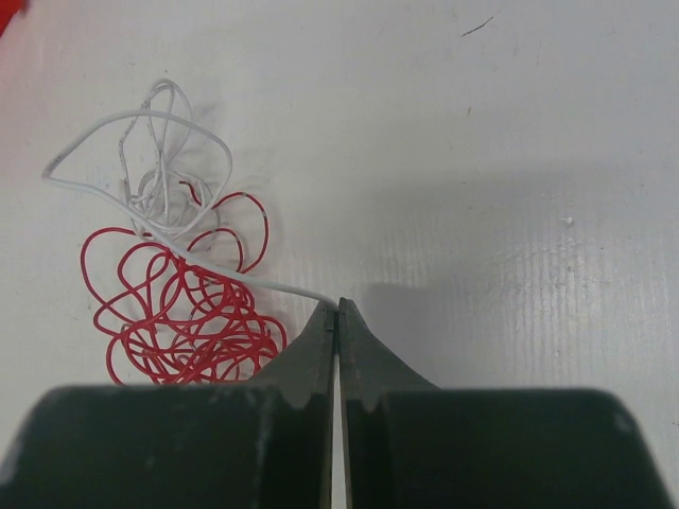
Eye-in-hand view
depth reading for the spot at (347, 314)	12.6 cm
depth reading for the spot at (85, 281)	23.7 cm
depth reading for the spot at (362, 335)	10.8 cm
